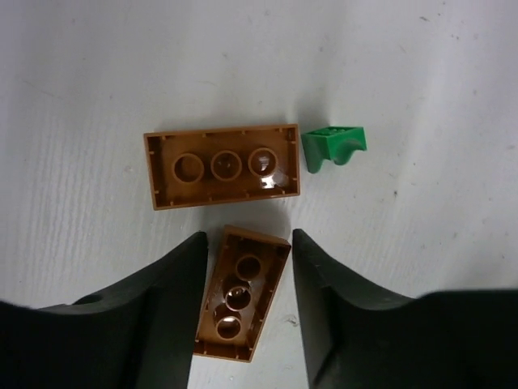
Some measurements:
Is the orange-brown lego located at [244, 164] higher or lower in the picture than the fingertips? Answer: Higher.
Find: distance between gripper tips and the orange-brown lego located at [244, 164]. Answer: Around 3.5 centimeters.
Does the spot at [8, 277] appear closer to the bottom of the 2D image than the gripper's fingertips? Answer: Yes.
